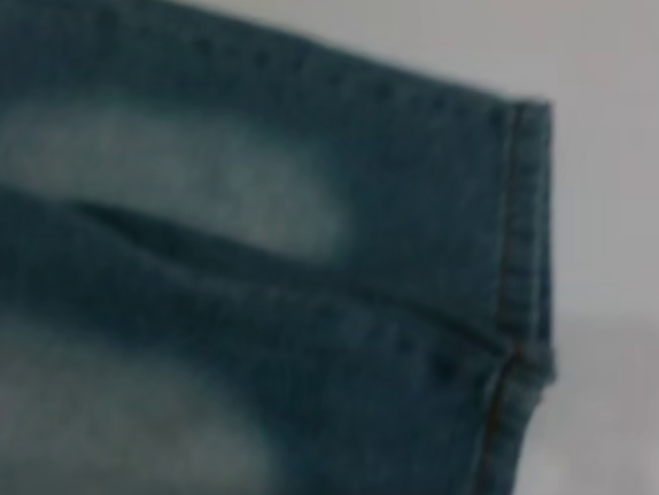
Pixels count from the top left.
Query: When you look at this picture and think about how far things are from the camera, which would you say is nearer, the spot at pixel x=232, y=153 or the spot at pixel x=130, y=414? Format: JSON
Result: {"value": "spot at pixel x=130, y=414"}
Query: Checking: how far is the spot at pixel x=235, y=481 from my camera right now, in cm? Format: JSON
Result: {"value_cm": 25.5}
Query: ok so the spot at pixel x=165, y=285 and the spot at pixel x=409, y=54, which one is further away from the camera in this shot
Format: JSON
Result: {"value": "spot at pixel x=409, y=54"}
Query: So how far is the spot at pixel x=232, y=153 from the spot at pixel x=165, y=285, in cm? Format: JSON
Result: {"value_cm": 7.9}
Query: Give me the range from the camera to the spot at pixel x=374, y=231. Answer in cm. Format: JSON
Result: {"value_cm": 30.9}
